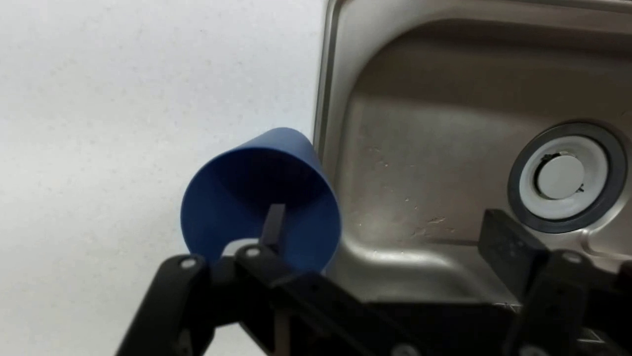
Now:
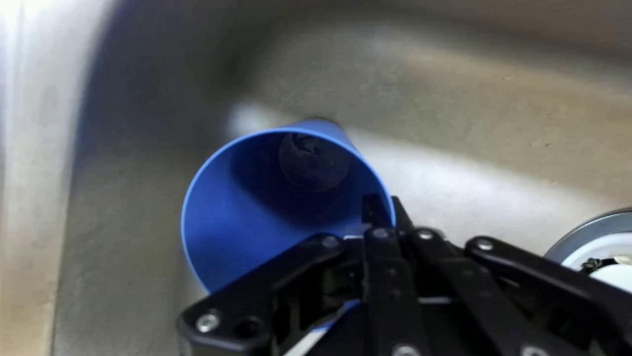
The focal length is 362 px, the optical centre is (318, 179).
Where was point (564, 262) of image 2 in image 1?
[530, 158]
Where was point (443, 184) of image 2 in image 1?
[460, 123]
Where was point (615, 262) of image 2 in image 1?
[559, 154]
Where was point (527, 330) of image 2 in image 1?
on the gripper
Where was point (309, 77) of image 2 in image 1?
[383, 73]
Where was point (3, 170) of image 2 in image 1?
[325, 137]
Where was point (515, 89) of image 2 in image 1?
[495, 65]
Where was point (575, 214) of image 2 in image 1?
[534, 129]
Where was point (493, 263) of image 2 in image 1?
on the gripper
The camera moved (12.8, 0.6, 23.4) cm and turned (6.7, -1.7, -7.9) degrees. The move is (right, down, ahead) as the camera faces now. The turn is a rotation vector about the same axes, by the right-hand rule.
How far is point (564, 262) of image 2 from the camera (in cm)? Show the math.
In image 1: (530, 158)
Lens distortion: small
Corrected for the turn = (530, 158) rotated by (-6.7, 1.7, 7.9) degrees = (544, 231)
Disparity in y = 231 - 262 = -31 px
Pixels from centre = 231 - 179 = 52 px
Depth = (focal length · move down - pixels from centre · move ahead) / disparity = (362 · 0.6 - 52 · 23.4) / (-31) = (217.2 - 1216.8) / (-31) = -999.6 / (-31) = 32.2 cm
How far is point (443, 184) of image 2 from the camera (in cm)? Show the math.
In image 1: (460, 123)
Lens distortion: small
Corrected for the turn = (460, 123) rotated by (-6.7, 1.7, 7.9) degrees = (475, 186)
Disparity in x = 475 - 443 = 32 px
Pixels from centre = 475 - 318 = 157 px
Depth = (focal length · move right - pixels from centre · move ahead) / disparity = (362 · 12.8 - 157 · 23.4) / 32 = (4633.6 - 3673.8) / 32 = 959.8 / 32 = 30.0 cm
